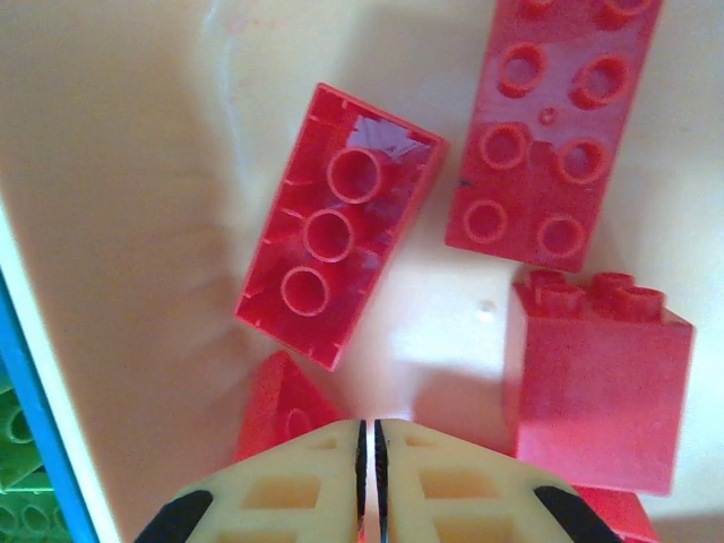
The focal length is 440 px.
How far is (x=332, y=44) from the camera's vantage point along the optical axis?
11.6cm

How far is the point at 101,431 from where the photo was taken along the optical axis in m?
0.087

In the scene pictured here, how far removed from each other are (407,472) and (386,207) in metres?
0.062

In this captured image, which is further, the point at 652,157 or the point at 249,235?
the point at 249,235

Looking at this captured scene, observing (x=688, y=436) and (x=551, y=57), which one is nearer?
(x=551, y=57)

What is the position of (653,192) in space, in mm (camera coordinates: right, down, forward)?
(72, -20, 109)

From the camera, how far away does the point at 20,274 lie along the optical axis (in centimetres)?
7.7

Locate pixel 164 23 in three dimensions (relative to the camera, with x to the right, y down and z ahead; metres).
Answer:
(-0.052, -0.064, 0.113)

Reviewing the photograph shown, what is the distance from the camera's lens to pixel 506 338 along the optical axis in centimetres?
12.4

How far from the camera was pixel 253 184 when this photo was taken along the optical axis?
0.129 meters

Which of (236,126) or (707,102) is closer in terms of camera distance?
(707,102)

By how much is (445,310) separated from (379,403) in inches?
1.45

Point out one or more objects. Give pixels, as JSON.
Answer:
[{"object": "orange tub", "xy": [136, 170]}]

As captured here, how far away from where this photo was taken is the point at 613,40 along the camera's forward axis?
0.092 meters

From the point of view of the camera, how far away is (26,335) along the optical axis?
79 millimetres

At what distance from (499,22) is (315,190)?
5.7 centimetres

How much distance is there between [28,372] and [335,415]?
3.25 inches

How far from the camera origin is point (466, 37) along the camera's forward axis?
0.359 feet
